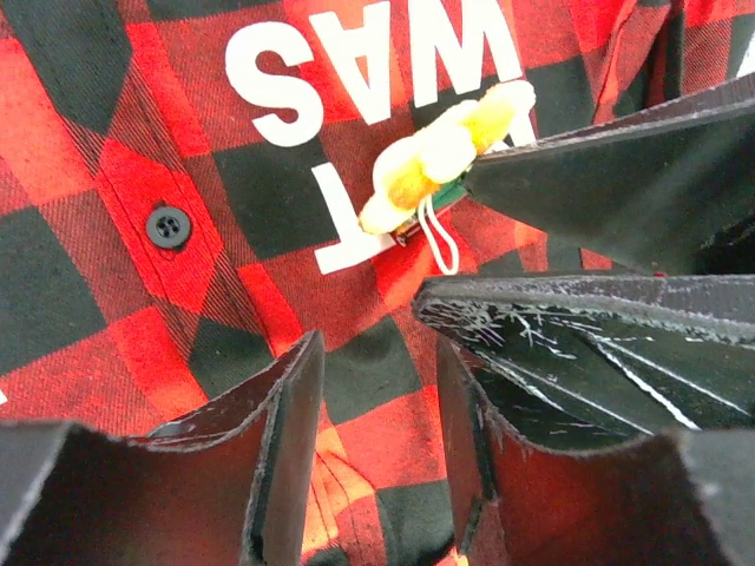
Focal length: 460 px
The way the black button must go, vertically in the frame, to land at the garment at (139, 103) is up.
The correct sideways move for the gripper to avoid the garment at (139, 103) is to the right.
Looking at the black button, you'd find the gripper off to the right in this shot.
